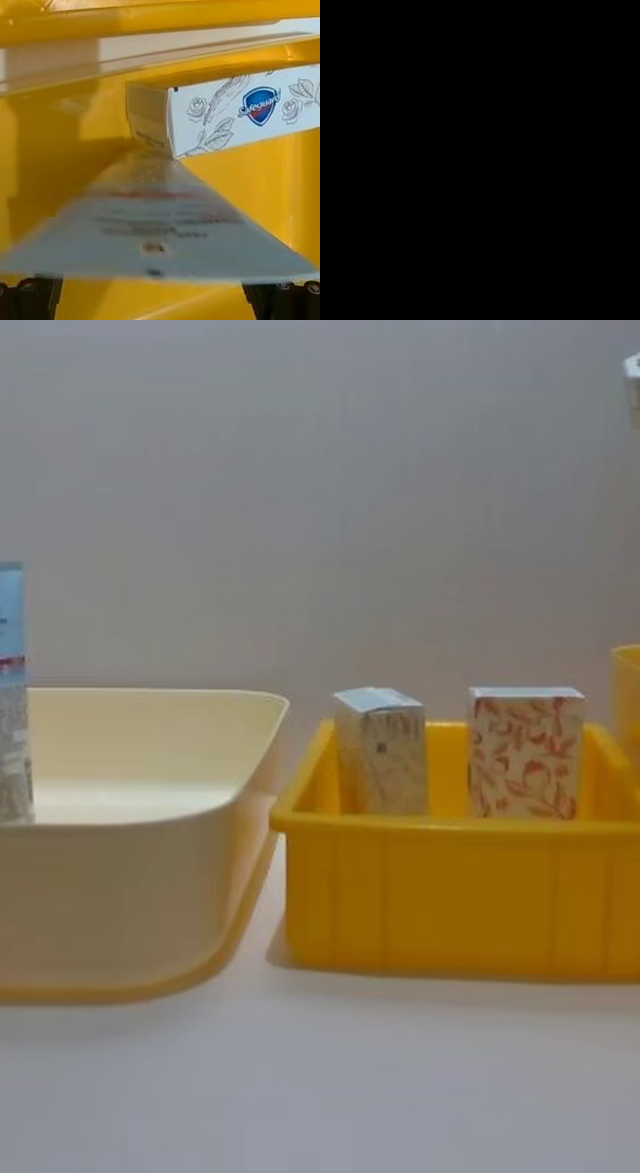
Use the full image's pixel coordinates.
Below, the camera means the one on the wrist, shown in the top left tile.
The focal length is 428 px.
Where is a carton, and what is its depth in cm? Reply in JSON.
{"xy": [233, 114], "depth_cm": 20.2}
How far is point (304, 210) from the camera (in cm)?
31.3
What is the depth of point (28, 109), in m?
0.238
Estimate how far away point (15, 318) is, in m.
0.139
